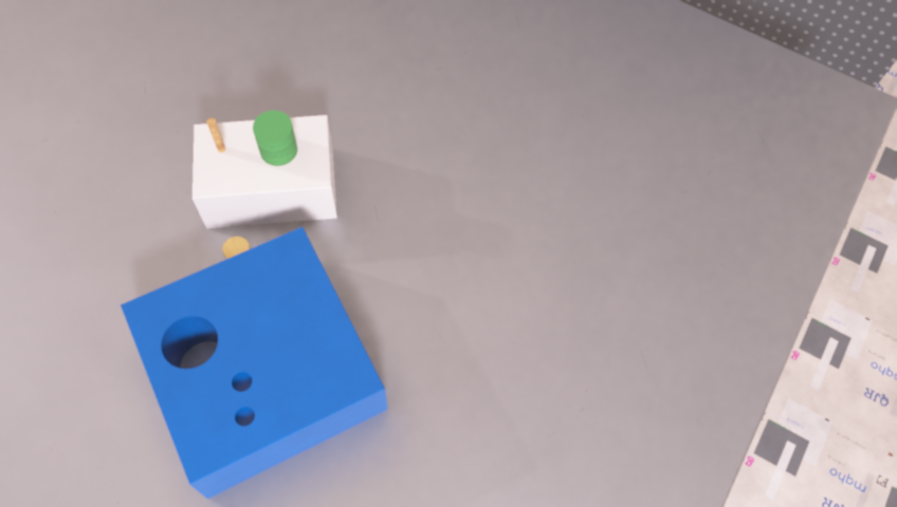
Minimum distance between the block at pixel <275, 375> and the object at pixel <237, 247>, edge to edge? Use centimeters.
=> 1.9
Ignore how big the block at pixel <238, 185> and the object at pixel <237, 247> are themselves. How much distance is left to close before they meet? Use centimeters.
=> 0.9
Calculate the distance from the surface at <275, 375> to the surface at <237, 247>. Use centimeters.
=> 12.3
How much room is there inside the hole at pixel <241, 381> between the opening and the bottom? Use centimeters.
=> 0.8
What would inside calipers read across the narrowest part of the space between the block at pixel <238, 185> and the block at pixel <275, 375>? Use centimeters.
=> 2.9
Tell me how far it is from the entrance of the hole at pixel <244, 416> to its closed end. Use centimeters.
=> 0.7
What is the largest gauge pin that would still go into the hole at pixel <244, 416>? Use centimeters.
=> 1.2
